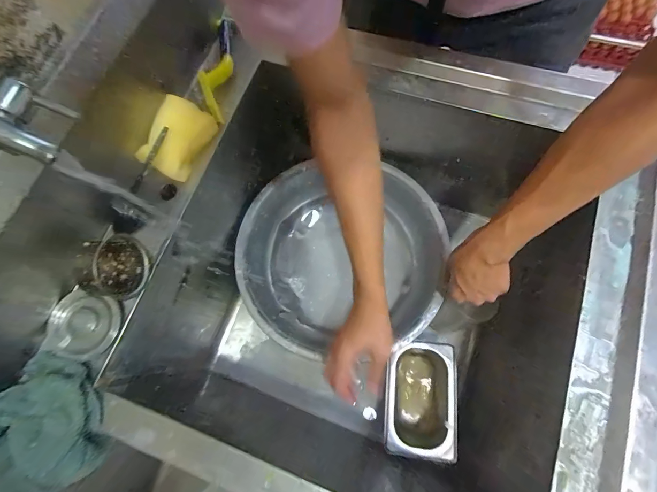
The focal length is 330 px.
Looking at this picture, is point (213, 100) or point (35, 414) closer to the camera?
point (35, 414)

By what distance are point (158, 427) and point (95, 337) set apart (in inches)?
5.15

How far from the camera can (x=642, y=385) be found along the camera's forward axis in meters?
0.34

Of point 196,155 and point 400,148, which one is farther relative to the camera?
point 400,148

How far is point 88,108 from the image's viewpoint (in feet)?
1.18

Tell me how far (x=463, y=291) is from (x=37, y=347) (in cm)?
55.1

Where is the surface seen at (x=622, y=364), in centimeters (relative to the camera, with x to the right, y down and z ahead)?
(31.2, 12.6, 34.8)

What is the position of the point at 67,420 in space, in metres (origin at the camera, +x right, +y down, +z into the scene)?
(-0.281, 0.188, 0.354)

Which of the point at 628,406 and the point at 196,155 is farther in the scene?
the point at 196,155

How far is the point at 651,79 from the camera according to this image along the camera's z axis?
0.27 m

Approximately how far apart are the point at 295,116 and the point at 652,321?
1.948ft

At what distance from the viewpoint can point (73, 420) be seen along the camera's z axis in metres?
0.36

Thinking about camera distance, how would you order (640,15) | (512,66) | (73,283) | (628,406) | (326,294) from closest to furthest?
(628,406), (73,283), (512,66), (326,294), (640,15)

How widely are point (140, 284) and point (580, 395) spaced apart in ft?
1.69

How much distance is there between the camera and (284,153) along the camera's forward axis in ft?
2.12

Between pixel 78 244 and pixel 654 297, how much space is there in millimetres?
670

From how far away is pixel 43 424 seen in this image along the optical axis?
0.34m

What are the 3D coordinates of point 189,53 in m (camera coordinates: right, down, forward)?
(-0.206, -0.284, 0.486)

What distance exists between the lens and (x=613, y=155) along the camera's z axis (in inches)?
11.71

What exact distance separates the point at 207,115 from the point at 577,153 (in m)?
0.45

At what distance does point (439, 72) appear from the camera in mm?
482

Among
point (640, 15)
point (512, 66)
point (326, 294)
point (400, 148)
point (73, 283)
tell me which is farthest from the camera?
point (640, 15)

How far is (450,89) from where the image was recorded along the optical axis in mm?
483
